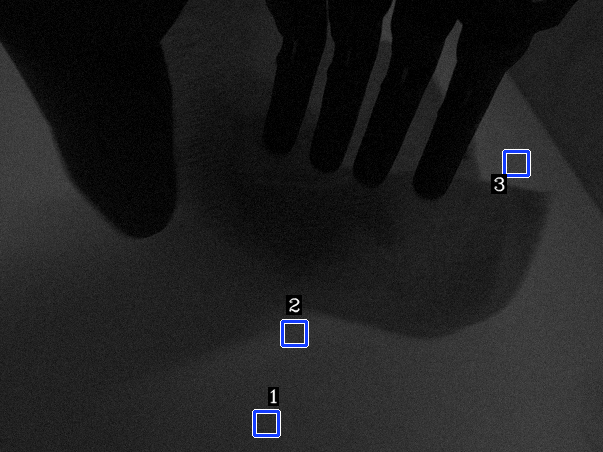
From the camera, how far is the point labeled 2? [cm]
That's 16.4 centimeters.
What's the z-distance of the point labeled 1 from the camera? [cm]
Maybe 14.4 centimeters.
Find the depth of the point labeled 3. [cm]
It's 45.8 centimeters away.
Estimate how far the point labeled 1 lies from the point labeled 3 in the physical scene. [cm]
Roughly 44.9 centimeters in a straight line.
